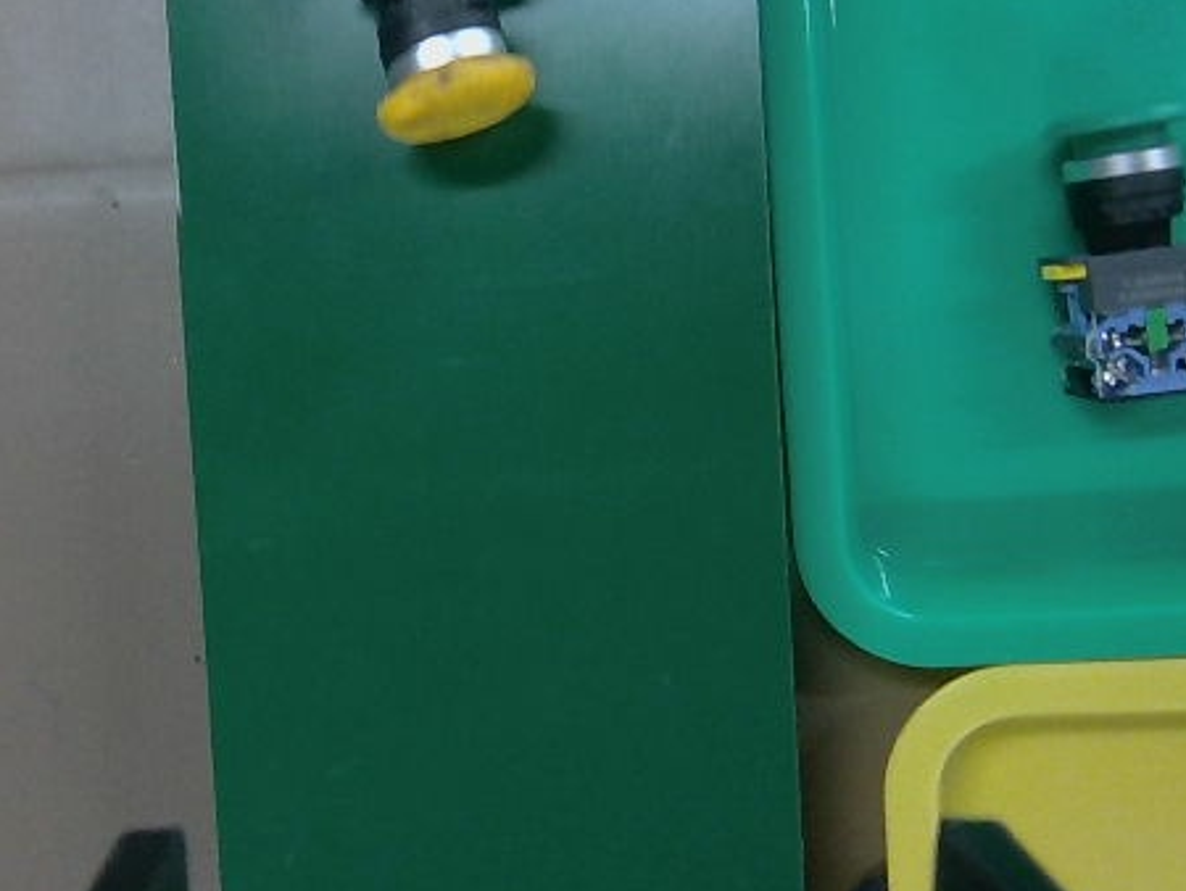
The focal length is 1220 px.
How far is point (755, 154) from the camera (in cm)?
29.1
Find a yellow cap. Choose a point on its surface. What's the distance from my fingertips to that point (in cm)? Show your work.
Where the fingertips would meet: at (556, 861), depth ≈ 16.0 cm
Yellow cap: at (449, 101), depth ≈ 28.3 cm
Ahead = object depth - fingertip depth = 28.3 - 16.0 = 12.3 cm
Right of the fingertips ≈ -1.7 cm
Down from the fingertips ≈ -13.0 cm
Distance = sqrt(ahead^2 + right^2 + down^2) = sqrt(12.3^2 + (-1.7)^2 + (-13.0)^2) = 18.0 cm
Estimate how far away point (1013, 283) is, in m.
0.353
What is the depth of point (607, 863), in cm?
30.5
